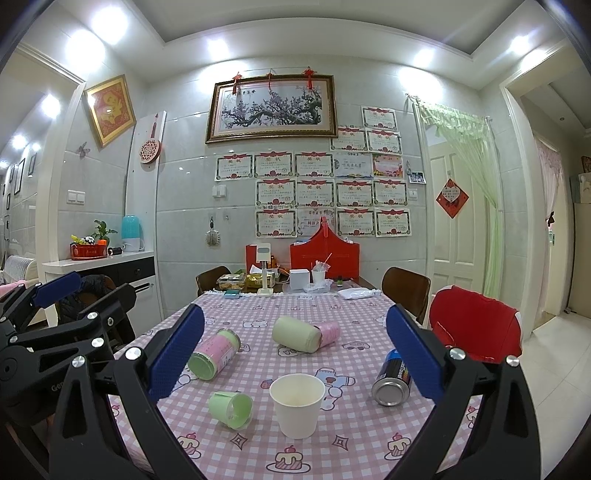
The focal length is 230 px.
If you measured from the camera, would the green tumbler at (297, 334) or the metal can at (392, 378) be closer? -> metal can
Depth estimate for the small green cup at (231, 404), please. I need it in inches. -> 9.8
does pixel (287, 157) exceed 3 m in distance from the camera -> No.
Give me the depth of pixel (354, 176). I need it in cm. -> 147.3
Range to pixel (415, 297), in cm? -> 85.8
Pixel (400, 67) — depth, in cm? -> 140.9
